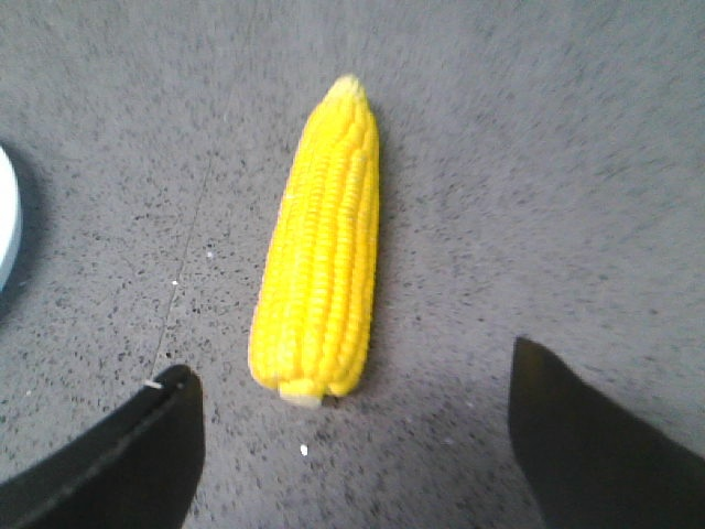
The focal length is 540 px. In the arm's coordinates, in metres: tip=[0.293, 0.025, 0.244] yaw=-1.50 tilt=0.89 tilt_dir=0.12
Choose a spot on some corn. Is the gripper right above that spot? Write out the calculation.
Corn: at (310, 333)
Where the gripper would land: (380, 486)
Offset right in the image ≈ -0.026 m
Offset up in the image ≈ 0.050 m
Image right, in the arm's axes = (cos(yaw), sin(yaw)) = (cos(-1.50), sin(-1.50)) = (0.071, -0.997)
Image up, in the arm's axes = (-sin(yaw), cos(yaw)) = (0.997, 0.071)
Move = offset right × image right + offset up × image up = -0.026 × (0.071, -0.997) + 0.050 × (0.997, 0.071) = (0.048, 0.029) m
New position = tip + move = (0.293, 0.025) + (0.048, 0.029) = (0.341, 0.054) m
Distance to move = √(0.048² + 0.029²) = 0.056 m
Lined up (within 0.02 m)? 0.056 ≥ 0.02, so no
